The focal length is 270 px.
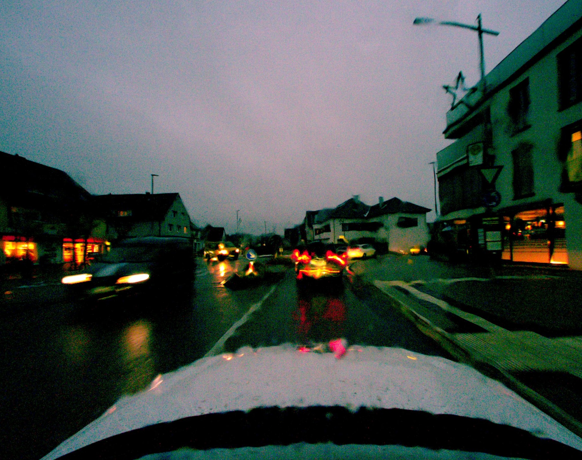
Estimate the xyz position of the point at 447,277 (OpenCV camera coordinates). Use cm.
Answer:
(563, 168, 917)

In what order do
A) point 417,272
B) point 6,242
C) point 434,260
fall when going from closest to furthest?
point 417,272
point 434,260
point 6,242

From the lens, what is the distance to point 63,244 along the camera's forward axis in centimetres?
3189

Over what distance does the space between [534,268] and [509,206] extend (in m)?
3.45

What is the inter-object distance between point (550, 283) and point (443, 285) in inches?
111

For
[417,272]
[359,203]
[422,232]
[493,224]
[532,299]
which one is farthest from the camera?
[359,203]

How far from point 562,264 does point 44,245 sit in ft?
135

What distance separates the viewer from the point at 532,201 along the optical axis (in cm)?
1150

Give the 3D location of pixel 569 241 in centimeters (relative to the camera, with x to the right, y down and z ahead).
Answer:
(1122, 43, 992)

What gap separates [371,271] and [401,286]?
5.45 metres

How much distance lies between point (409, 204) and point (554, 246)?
39951 mm

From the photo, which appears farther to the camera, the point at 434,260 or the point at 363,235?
the point at 363,235

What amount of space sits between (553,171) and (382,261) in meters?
10.7

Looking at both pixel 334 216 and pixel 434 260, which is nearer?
pixel 434 260

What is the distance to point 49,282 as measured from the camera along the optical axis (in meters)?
12.0

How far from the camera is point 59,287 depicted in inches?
397

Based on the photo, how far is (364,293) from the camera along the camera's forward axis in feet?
25.9

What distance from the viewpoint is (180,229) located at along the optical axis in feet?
187

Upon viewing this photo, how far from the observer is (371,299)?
23.3ft

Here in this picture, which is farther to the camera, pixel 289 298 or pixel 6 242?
pixel 6 242

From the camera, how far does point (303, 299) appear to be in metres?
9.44

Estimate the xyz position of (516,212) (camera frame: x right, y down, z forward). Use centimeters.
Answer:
(1181, -93, 1315)

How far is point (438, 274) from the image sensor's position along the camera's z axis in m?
10.3
